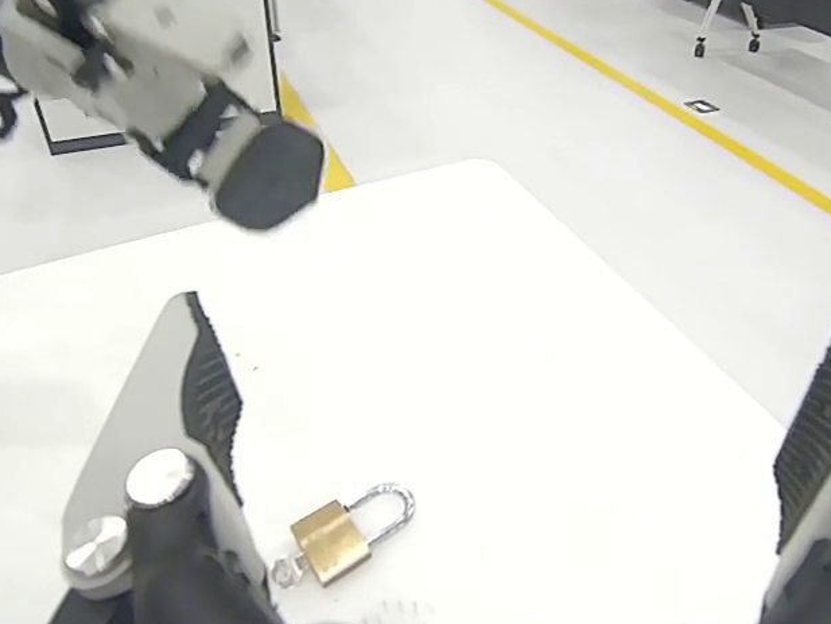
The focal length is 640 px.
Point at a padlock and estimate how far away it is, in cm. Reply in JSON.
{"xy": [334, 546], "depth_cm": 40.4}
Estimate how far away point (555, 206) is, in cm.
205.8
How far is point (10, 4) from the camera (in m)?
0.24
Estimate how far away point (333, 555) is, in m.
0.40
